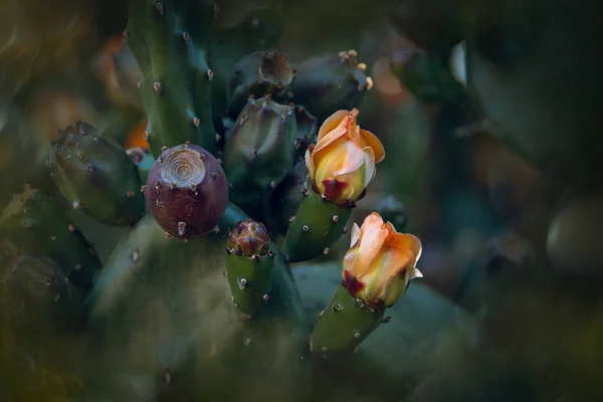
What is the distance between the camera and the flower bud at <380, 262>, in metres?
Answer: 0.659 m, roughly.
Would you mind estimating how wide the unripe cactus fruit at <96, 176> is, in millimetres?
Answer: Around 43 mm, I'd say.
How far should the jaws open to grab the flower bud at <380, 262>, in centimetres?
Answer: Around 4.1 cm, I'd say.
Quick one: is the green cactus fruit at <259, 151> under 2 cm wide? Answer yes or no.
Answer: no
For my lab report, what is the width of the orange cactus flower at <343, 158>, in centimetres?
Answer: 4.1 cm wide.
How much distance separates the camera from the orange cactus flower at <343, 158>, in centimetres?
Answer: The camera is 67.0 cm from the orange cactus flower at <343, 158>.
